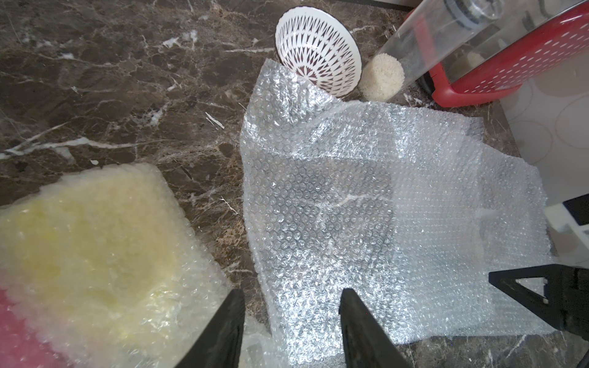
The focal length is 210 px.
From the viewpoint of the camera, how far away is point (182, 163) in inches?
8.72

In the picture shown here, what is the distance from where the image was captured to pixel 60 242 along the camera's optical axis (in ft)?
0.36

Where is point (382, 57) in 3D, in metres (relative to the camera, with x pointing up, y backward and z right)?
(0.170, -0.296, 0.130)

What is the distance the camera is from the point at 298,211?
0.840ft

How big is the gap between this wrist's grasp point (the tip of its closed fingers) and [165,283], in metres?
0.09

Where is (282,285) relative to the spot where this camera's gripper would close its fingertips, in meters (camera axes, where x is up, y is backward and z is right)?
(-0.057, -0.137, -0.010)

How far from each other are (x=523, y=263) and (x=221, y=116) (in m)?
0.56

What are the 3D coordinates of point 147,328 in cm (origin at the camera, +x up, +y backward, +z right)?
(-8.0, -12.1, -8.4)

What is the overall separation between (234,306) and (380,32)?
462 millimetres

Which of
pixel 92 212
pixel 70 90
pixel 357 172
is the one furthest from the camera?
pixel 357 172

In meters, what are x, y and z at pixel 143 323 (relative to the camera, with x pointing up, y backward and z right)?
(-0.077, -0.121, -0.087)

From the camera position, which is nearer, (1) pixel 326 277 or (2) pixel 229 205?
(2) pixel 229 205

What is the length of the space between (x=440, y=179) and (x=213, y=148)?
354 mm

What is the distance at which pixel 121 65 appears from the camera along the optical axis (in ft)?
0.72

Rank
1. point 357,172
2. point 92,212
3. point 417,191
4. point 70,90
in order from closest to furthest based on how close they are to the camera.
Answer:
point 92,212
point 70,90
point 357,172
point 417,191

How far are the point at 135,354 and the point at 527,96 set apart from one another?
2.601 feet

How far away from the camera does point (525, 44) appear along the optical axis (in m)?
0.27

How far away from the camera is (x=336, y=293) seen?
252mm

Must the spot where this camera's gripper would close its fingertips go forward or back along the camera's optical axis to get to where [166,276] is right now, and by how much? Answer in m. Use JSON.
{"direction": "forward", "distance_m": 0.041}

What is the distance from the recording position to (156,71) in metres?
0.23

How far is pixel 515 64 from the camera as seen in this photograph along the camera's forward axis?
0.30m

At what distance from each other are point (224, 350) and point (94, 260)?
0.328 feet

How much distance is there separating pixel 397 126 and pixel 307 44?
17.4cm

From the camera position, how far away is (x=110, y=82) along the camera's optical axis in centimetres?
21.3

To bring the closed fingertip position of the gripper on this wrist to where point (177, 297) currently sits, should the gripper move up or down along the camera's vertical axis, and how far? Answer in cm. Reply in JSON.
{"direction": "down", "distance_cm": 2.1}

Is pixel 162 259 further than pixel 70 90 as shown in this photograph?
No

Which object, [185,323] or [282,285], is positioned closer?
[185,323]
